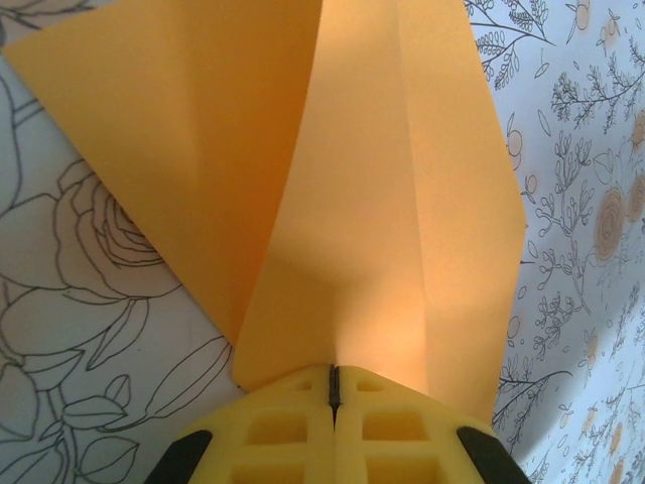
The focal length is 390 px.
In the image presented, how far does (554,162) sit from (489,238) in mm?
55

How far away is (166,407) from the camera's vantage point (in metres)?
0.07

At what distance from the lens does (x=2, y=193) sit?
55 millimetres

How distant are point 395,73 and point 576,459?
242 millimetres

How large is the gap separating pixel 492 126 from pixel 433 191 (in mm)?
33

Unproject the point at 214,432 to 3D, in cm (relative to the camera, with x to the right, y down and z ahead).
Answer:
(-1.8, 3.0, 6.2)

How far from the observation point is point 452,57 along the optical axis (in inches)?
4.03

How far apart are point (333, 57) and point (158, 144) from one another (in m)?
0.04

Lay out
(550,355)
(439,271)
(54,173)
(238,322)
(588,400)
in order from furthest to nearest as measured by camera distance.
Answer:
(588,400) > (550,355) > (439,271) > (238,322) > (54,173)

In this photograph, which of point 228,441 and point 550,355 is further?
point 550,355

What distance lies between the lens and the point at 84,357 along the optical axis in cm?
6.4

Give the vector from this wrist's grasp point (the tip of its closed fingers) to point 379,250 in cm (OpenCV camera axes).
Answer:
(1.1, -3.2, 0.2)

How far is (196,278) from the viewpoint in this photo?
0.237 ft

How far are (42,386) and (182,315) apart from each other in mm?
23

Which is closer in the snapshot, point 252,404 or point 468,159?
point 252,404

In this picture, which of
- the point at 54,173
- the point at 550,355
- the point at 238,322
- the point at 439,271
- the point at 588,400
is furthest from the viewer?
the point at 588,400

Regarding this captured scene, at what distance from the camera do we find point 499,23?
11.9cm

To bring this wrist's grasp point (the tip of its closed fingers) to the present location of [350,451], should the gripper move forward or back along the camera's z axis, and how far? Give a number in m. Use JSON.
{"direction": "back", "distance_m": 0.037}

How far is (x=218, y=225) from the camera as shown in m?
0.07

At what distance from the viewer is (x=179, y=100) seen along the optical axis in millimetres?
65

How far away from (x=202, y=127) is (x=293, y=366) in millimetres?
53

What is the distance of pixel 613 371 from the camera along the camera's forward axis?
24.0 cm

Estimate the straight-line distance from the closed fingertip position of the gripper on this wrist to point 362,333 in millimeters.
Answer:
14

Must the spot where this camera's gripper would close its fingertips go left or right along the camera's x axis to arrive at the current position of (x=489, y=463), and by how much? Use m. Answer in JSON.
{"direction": "right", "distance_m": 0.021}

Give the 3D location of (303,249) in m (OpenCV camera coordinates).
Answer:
(-0.005, 0.001, 0.083)

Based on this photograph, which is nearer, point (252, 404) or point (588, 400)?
point (252, 404)

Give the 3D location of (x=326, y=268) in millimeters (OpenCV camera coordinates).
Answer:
(0, 6, 87)
